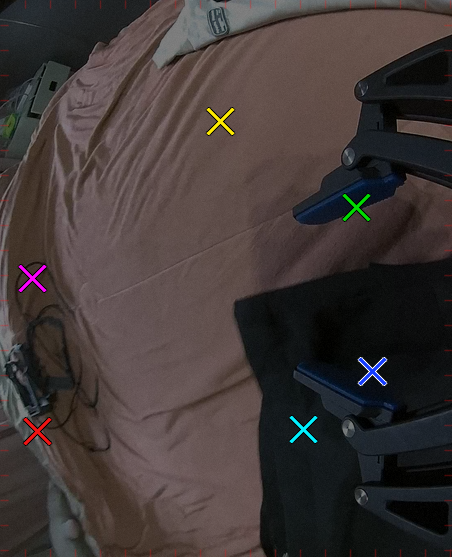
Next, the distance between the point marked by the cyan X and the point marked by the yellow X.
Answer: approximately 25.7 cm
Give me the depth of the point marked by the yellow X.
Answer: approximately 19.4 cm
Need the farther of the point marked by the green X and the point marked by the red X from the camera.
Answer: the point marked by the red X
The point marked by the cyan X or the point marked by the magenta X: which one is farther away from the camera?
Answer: the point marked by the magenta X
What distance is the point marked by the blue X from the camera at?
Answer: approximately 13.0 cm
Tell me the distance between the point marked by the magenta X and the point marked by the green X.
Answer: approximately 52.1 cm
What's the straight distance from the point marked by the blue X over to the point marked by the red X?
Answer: approximately 70.5 cm
